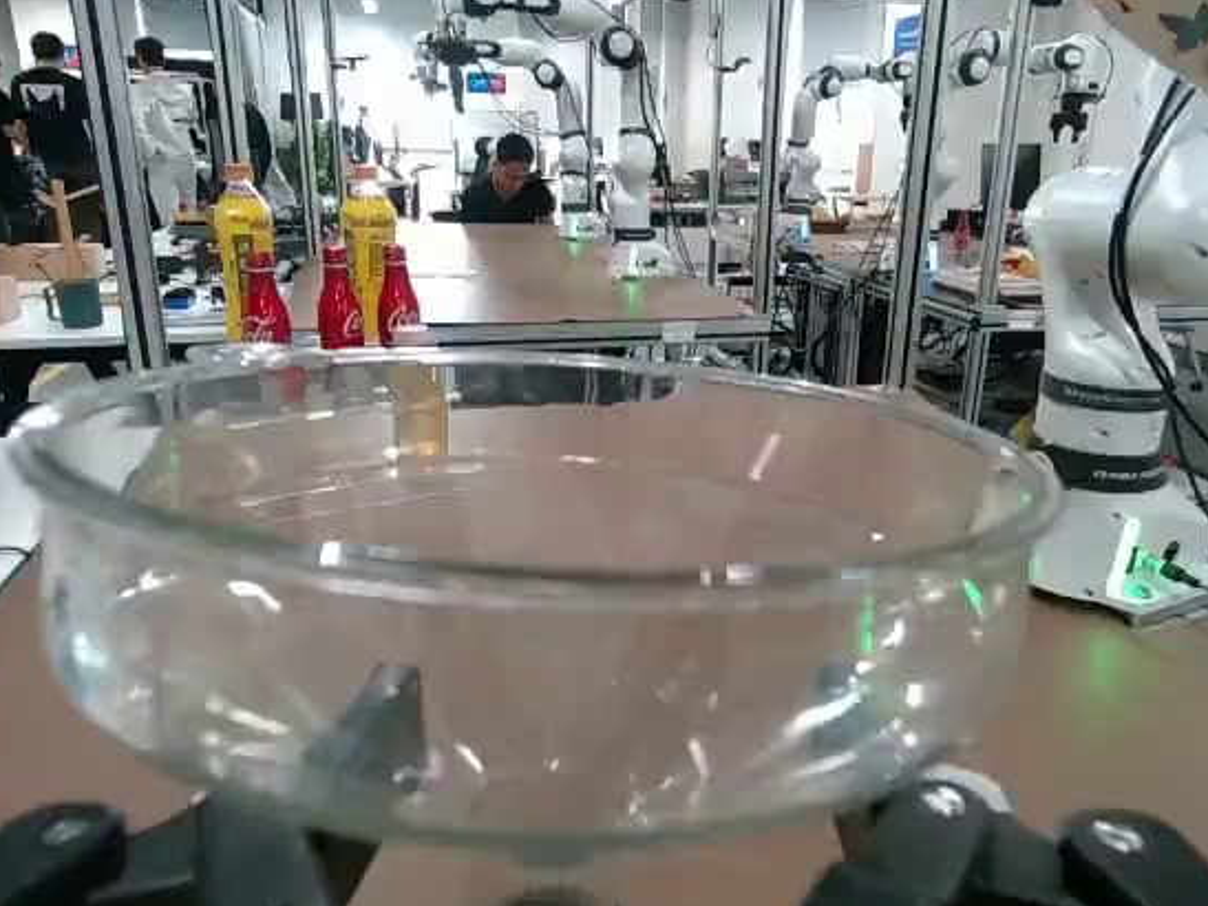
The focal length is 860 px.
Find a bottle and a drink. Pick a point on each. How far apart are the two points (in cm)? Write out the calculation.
Bottle: pixel (338, 308), depth ≈ 102.1 cm
Drink: pixel (396, 312), depth ≈ 104.9 cm
Offset in the image plane ≈ 6.0 cm
Depth offset = 104.9 − 102.1 = 2.8 cm
Straight-line distance = √(offset in the image plane² + depth offset²) = √(6.0² + 2.8²) = 6.6 cm
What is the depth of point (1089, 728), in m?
0.63
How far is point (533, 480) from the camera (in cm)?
23.5
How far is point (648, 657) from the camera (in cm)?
9.3
